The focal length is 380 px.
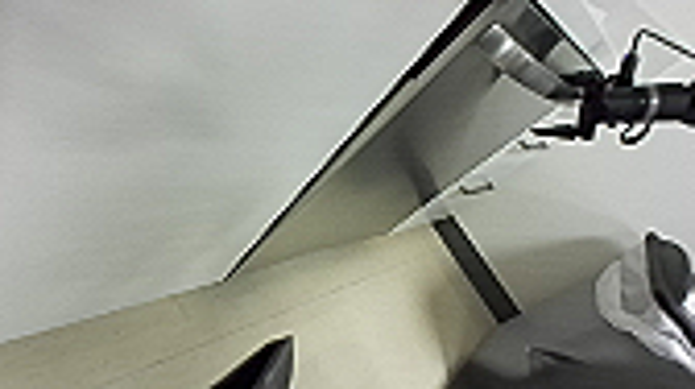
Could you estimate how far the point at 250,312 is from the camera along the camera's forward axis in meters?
0.933

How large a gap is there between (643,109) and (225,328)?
35.97 inches

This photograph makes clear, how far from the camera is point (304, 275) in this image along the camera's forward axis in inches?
43.47

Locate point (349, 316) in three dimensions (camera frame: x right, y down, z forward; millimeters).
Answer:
(7, 361, 1110)

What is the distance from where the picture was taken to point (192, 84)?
33.0cm

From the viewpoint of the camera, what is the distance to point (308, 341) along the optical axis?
3.222 ft

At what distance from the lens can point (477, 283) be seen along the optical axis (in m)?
1.597

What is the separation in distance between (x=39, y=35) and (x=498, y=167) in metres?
1.214

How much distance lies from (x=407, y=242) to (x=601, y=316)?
2.371 ft

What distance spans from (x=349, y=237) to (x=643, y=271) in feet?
2.444

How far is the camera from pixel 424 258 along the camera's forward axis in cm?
151.9

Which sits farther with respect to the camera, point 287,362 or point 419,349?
point 419,349

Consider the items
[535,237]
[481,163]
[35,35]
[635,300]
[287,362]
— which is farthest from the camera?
[535,237]

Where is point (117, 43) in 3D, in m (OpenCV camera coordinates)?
(-0.161, -0.106, 0.264)

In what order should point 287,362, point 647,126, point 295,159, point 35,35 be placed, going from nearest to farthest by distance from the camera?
1. point 287,362
2. point 35,35
3. point 295,159
4. point 647,126

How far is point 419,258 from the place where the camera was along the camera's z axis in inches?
59.18

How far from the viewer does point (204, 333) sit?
0.840 m

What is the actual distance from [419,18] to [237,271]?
0.640 metres

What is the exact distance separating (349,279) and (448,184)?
43.2 centimetres

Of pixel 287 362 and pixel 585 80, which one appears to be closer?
pixel 287 362

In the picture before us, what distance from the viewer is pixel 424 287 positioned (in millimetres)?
1402

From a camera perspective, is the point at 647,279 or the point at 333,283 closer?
the point at 647,279

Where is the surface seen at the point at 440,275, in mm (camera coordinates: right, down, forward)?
(377, 326, 1518)
